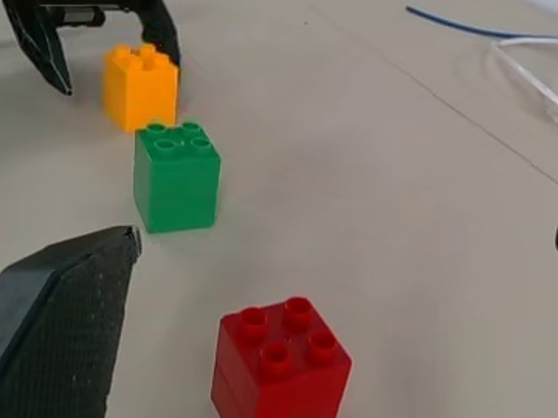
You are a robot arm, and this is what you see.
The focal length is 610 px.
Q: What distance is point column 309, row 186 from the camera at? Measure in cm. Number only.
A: 34.0
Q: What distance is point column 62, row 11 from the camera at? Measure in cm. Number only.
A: 37.5
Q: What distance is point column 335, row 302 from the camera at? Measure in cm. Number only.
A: 26.3
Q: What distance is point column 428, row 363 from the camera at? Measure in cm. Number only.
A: 23.9
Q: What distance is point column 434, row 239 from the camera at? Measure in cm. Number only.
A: 31.3
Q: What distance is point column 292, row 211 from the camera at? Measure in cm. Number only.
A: 31.9
